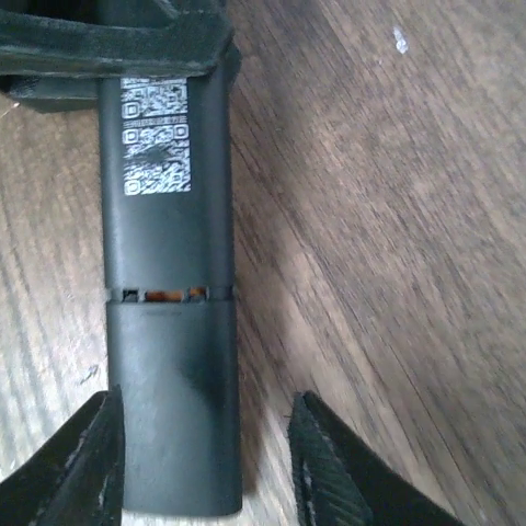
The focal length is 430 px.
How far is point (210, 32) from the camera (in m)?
0.110
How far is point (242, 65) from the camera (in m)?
0.158
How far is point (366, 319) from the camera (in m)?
0.127
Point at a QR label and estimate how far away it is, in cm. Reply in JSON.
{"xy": [155, 104], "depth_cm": 11.8}
